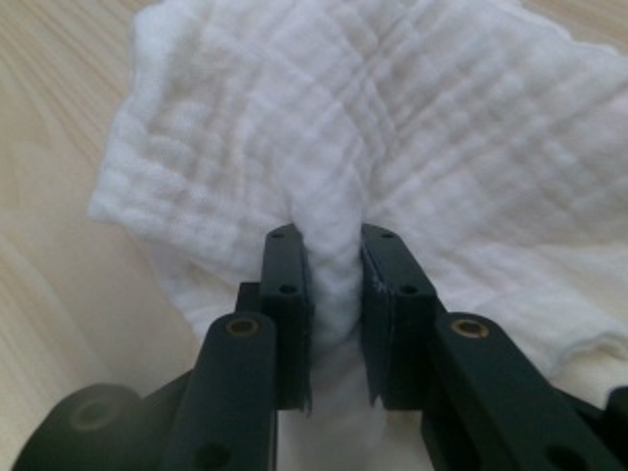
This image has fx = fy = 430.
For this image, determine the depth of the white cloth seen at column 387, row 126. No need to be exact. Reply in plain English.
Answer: 120 mm.
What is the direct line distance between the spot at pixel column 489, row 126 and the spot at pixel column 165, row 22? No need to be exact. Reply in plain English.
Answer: About 102 mm apart.
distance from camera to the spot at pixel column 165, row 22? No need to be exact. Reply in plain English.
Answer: 132 mm from the camera.
